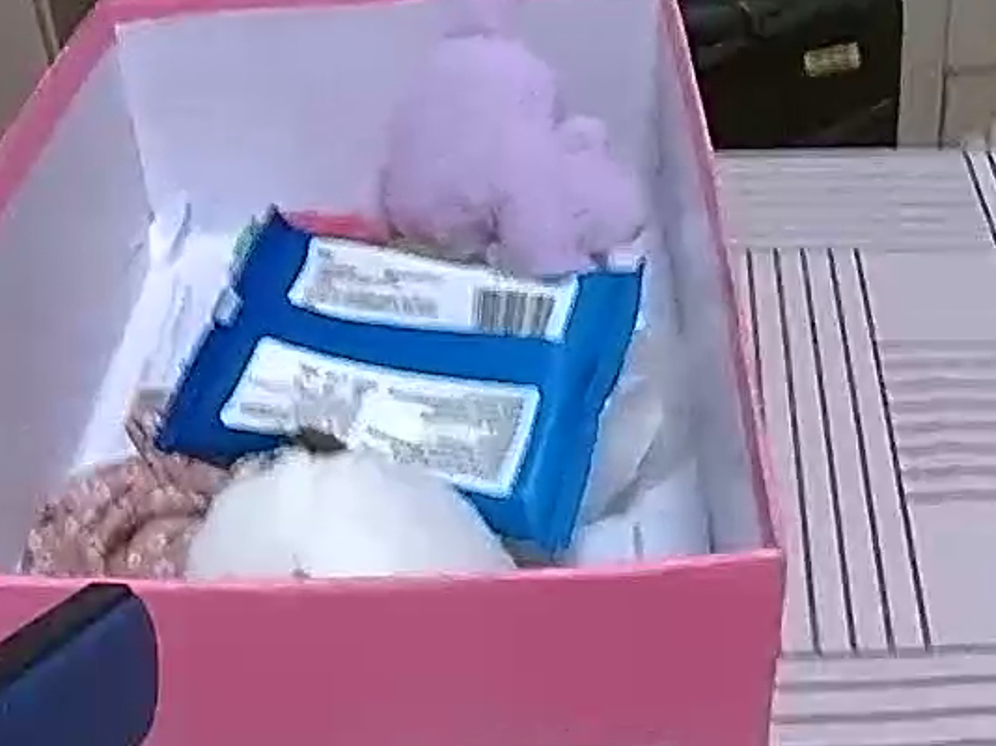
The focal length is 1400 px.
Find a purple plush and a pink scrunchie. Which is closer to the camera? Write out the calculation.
Purple plush: pixel (500, 150), depth ~ 44.2 cm
Pink scrunchie: pixel (109, 523), depth ~ 35.4 cm
Depths: 35.4 < 44.2
Answer: pink scrunchie
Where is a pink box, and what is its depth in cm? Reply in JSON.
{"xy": [276, 728], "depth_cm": 26.0}
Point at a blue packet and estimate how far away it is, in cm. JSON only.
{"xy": [407, 373], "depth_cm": 37.6}
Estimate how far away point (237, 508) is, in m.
0.305
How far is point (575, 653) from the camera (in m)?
0.249
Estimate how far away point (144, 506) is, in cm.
35.9
